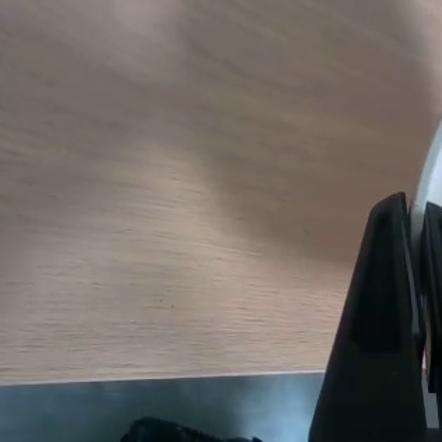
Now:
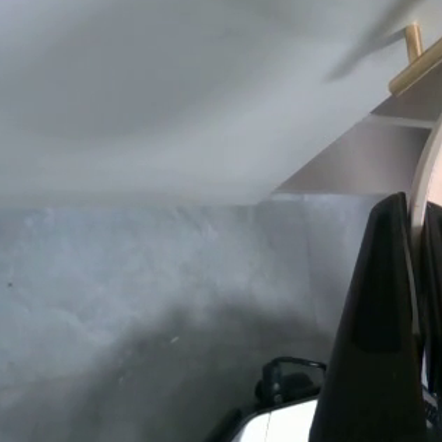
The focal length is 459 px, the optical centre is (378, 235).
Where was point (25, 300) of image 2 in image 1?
out of view
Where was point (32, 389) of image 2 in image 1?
out of view
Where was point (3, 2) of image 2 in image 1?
out of view
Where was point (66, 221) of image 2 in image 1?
out of view
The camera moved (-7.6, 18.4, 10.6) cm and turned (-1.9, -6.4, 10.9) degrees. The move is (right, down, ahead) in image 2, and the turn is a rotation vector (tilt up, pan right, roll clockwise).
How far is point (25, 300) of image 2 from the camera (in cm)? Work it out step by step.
In image 1: out of view, so can't triangulate
Estimated depth ≈ 58.3 cm
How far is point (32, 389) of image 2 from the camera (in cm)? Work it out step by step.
In image 1: out of view, so can't triangulate
Estimated depth ≈ 58.0 cm
